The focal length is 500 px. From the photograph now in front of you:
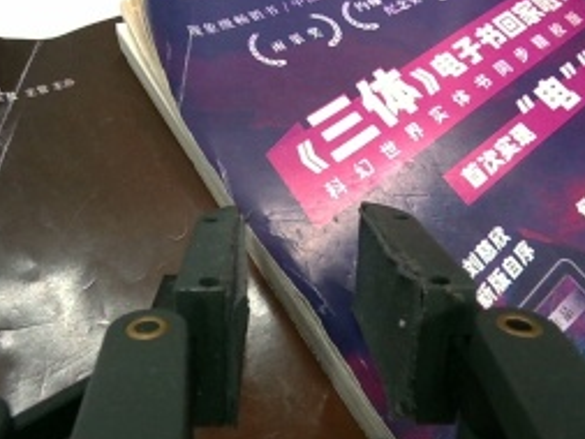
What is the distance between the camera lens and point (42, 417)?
6.0 centimetres

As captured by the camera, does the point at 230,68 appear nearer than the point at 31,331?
No

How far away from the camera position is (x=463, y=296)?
0.073 m

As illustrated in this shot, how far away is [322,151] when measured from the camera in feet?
0.445

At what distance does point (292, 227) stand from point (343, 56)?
64 millimetres

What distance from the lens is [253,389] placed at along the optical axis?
0.367 ft

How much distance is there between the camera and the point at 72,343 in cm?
11.2

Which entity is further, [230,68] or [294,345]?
[230,68]

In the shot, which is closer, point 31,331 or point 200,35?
point 31,331

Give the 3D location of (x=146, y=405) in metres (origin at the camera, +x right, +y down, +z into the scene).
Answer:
(-0.015, 0.019, 0.051)

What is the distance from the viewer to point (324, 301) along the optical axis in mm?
110

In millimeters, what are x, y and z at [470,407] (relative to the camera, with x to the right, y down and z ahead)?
(25, 27, 73)

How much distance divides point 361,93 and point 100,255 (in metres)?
0.085

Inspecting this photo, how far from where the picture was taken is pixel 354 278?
0.103m

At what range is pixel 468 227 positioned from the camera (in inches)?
5.01

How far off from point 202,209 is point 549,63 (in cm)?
12.2

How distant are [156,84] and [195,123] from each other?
0.019 meters
